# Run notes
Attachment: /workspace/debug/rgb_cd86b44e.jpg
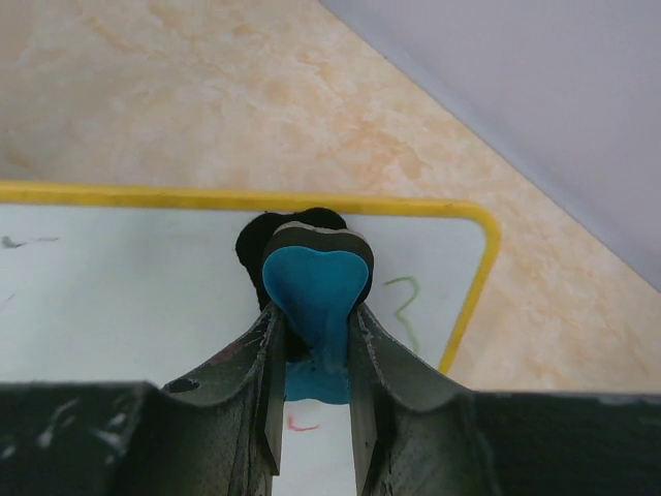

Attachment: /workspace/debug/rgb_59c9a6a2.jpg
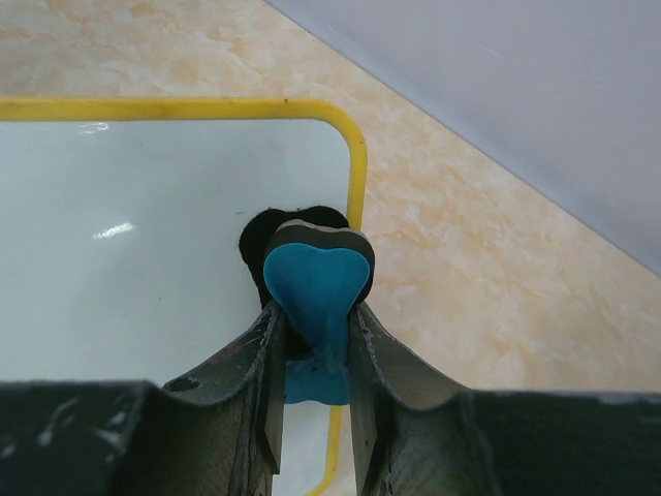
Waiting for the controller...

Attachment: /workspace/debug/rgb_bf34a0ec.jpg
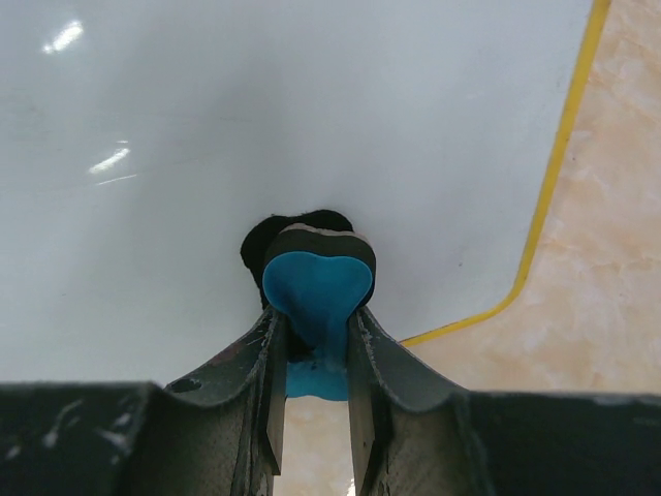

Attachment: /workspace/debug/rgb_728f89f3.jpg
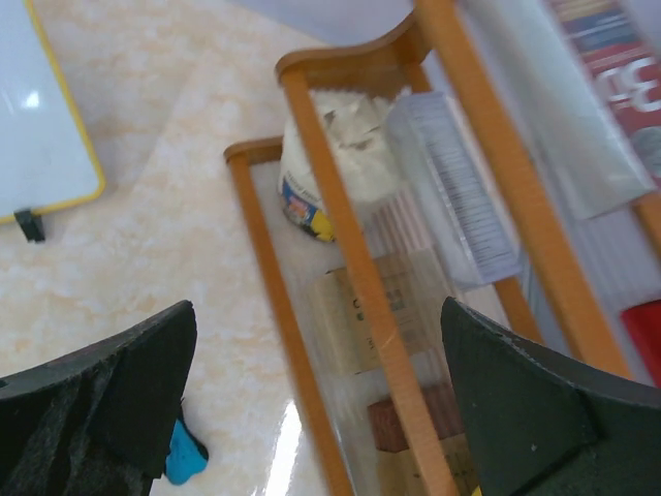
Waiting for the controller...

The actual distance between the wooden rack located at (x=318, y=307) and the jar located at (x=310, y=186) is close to 0.117 meters.
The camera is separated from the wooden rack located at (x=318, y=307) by 0.397 meters.
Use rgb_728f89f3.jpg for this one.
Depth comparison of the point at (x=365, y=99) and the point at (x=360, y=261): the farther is the point at (x=365, y=99).
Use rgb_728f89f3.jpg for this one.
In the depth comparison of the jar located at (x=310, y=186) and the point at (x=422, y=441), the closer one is the point at (x=422, y=441).
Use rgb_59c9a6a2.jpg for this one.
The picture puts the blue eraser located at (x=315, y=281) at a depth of 0.122 meters.
